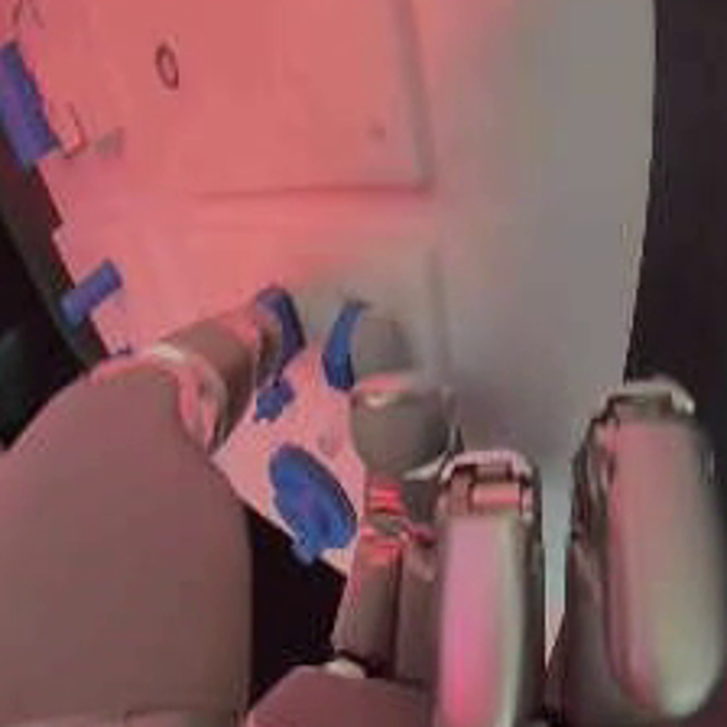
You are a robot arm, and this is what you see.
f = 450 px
From this vantage point, how far off is the spot at pixel (150, 147)? 165 millimeters from the camera.
From the camera, how far is the spot at pixel (572, 394)? The spot at pixel (572, 394) sits about 115 millimeters away.
the depth at the spot at pixel (222, 228)? It's about 166 millimeters away.
Is the camera more than 100 millimeters away from the spot at pixel (277, 443)? Write 1 for yes and 0 for no. 1
Where along the depth axis is the spot at pixel (329, 524), counting from the camera? I'd say 224 millimeters.
From the camera, how far is the spot at pixel (144, 322)? Around 264 millimeters.
